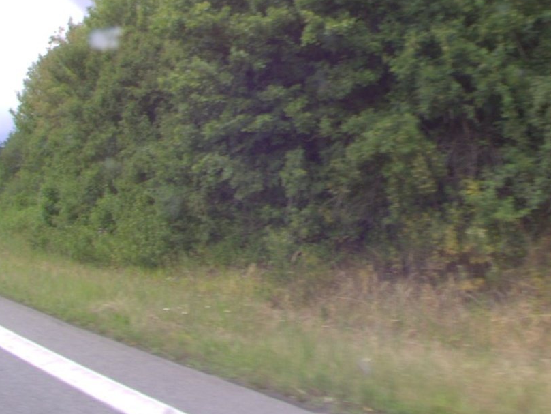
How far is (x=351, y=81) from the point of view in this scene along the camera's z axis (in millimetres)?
9994

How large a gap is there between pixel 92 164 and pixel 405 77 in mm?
10118

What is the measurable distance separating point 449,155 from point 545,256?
1.89 m

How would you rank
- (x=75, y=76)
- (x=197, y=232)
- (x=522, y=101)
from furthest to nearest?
(x=75, y=76) > (x=197, y=232) > (x=522, y=101)

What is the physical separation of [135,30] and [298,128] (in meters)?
8.48

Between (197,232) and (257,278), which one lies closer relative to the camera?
(257,278)

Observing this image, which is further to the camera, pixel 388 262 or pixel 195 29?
pixel 195 29

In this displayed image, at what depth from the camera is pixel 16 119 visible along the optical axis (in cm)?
3676

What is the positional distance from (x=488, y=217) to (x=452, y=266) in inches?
34.5

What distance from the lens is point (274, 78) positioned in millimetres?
11592

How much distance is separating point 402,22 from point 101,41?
10109 millimetres

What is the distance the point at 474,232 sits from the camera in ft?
27.5

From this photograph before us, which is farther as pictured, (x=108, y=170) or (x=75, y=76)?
(x=75, y=76)

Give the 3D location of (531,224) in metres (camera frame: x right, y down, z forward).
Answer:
(3.48, 0.22, 9.15)

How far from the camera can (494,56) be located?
8.94 m

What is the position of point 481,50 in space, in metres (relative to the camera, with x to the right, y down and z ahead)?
(3.04, -2.22, 9.82)

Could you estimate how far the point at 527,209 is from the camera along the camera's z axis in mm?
9448

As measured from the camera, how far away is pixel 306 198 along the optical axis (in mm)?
10503

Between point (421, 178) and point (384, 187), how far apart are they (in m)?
1.28

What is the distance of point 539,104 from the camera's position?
334 inches

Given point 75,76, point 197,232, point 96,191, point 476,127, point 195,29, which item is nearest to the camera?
point 476,127

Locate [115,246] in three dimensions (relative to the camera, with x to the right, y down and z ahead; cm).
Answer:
(-326, 76, 1364)

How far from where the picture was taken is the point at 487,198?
852cm
